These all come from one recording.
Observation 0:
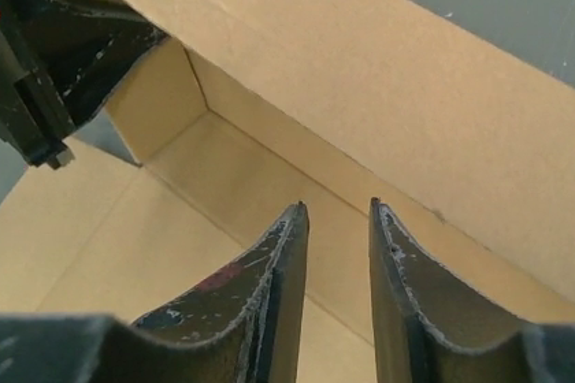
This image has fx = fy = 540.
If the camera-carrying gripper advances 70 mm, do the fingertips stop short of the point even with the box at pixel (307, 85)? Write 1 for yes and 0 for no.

0

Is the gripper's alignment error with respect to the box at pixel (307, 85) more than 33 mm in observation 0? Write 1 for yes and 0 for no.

0

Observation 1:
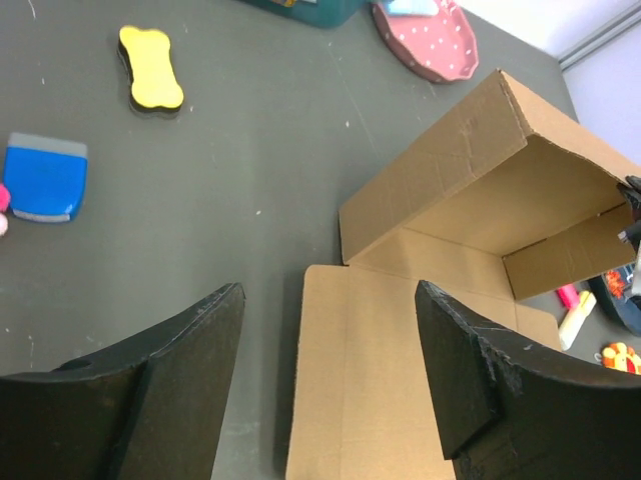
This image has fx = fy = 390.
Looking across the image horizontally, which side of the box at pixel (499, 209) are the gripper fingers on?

left

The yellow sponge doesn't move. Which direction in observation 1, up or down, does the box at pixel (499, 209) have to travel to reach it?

up

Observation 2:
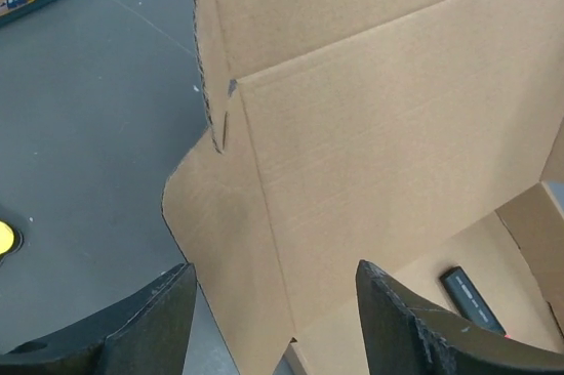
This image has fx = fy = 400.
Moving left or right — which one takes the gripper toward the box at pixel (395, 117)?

right

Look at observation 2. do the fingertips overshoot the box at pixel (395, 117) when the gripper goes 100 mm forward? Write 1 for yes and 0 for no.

1

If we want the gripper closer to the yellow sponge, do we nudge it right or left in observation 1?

left

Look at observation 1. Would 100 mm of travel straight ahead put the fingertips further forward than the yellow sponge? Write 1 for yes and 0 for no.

0

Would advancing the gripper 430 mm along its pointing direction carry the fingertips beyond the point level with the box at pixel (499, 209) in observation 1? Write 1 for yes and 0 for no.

1

